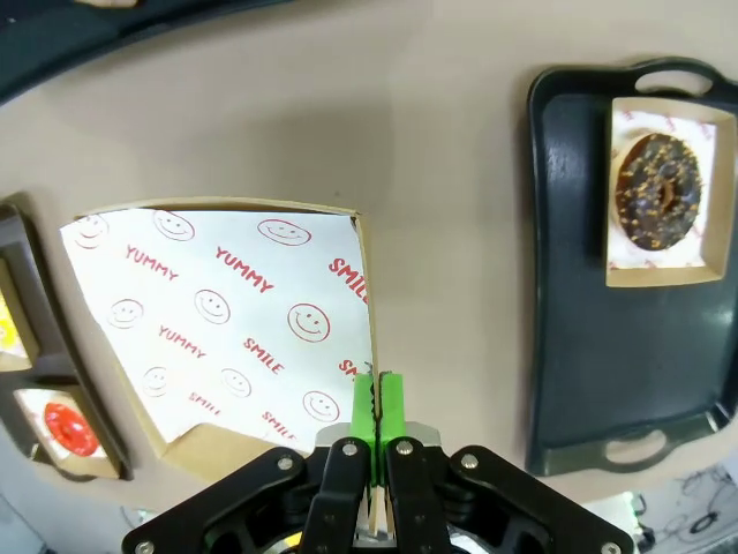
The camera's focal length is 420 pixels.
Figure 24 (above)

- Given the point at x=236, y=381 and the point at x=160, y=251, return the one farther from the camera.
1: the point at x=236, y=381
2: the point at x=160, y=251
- 1
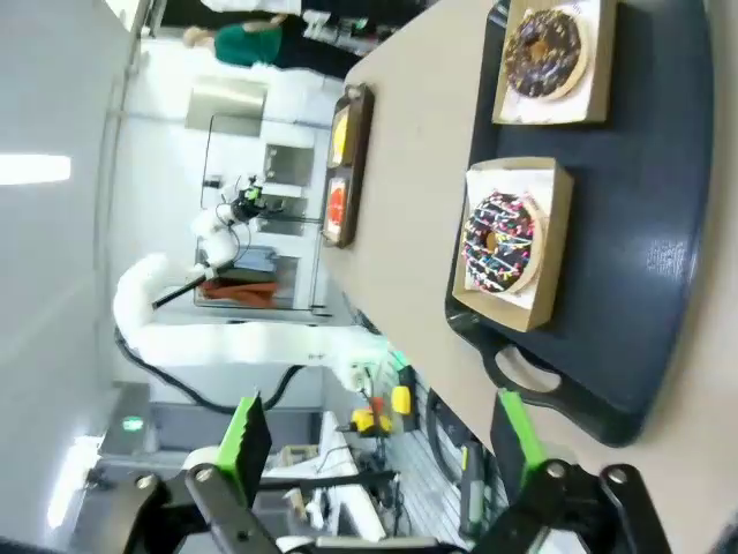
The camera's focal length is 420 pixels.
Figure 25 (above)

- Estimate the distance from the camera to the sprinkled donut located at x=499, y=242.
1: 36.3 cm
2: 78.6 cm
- 1
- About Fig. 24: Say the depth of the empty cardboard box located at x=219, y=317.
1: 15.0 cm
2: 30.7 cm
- 1
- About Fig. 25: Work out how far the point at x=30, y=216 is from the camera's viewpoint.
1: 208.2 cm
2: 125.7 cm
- 1
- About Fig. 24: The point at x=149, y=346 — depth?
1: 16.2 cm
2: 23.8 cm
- 1
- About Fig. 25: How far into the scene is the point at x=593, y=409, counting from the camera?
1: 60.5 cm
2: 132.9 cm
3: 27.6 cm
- 3
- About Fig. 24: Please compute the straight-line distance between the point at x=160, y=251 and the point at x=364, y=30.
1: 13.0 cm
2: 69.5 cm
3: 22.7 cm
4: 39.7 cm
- 3
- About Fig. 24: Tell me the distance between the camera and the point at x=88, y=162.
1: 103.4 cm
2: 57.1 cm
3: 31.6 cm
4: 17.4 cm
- 3
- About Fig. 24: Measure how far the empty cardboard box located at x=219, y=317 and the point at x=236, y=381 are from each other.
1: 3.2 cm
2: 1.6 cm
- 1
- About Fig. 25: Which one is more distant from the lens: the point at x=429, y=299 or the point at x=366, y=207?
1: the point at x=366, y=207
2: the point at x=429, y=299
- 1
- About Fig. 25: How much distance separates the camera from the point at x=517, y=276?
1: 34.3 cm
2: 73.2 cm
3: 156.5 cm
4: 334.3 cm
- 1
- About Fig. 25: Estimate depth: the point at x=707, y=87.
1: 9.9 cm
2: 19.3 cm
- 2
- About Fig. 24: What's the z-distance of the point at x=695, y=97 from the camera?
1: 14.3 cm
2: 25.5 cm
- 2
